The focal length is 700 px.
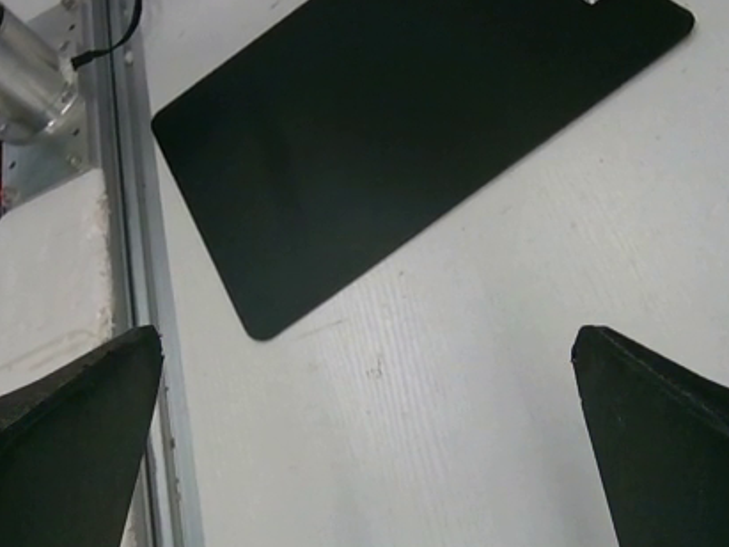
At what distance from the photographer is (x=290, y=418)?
14.86 inches

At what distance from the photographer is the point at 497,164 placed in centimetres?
38.8

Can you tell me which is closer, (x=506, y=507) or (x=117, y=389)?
(x=117, y=389)

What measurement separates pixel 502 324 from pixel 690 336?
87 millimetres

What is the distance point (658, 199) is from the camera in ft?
1.137

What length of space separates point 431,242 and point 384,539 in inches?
6.04

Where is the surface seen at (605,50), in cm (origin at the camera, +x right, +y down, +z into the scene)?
(13.8, -12.7, 39.0)

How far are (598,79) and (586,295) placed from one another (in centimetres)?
12.9

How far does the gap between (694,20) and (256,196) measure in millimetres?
276

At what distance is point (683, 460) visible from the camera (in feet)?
0.326

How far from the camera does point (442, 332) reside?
36.3cm

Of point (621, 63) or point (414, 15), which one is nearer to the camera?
point (621, 63)

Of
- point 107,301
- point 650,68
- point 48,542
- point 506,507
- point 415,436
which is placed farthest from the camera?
point 107,301

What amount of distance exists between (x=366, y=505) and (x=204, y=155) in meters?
0.258

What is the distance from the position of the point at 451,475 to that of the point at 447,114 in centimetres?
20.6

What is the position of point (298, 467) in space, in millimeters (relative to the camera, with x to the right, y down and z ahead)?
(-34, 100, 365)

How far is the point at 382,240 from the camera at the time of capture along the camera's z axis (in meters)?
0.397

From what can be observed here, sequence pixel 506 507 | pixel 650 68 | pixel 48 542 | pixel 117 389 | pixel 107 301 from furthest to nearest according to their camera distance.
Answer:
1. pixel 107 301
2. pixel 650 68
3. pixel 506 507
4. pixel 117 389
5. pixel 48 542

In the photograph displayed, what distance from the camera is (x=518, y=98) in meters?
0.399

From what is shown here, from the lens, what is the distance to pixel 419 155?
0.410m

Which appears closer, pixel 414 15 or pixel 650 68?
pixel 650 68

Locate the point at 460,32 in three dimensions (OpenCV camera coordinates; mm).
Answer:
(61, -153, 434)

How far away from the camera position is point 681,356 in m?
0.316
